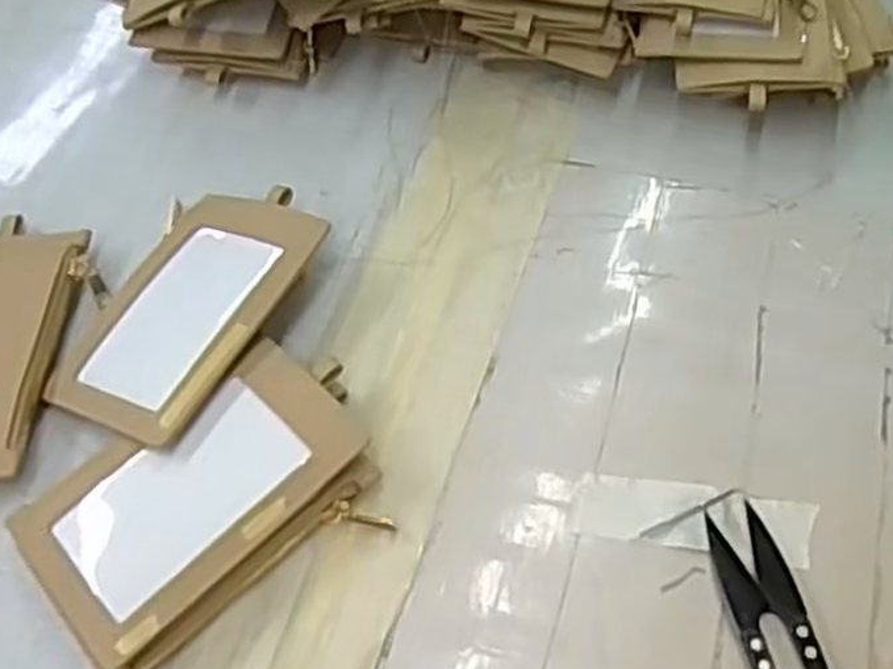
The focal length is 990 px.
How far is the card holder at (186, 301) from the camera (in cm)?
40.1
